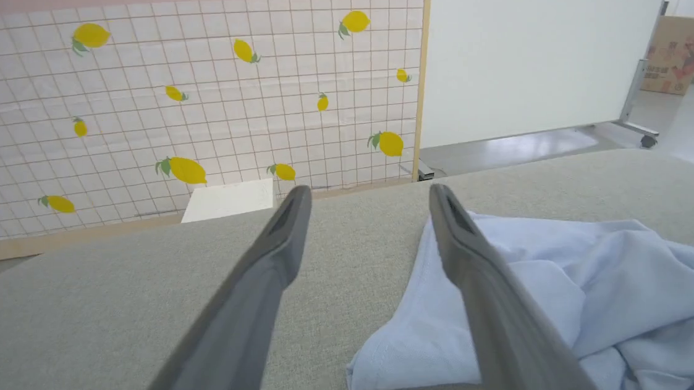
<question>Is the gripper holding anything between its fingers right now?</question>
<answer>No, it's empty.</answer>
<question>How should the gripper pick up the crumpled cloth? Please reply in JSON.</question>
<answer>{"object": "crumpled cloth", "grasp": "pinch a raised fold between the two fingers", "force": "gentle but firm", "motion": "lift slowly so the fabric does not snag or drag"}</answer>
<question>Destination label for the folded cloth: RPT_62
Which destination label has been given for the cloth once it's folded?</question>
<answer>The folded cloth should go to RPT_62.</answer>
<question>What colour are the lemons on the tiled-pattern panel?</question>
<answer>The lemons are yellow with green leaves.</answer>
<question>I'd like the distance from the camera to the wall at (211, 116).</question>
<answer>30.8 inches.</answer>
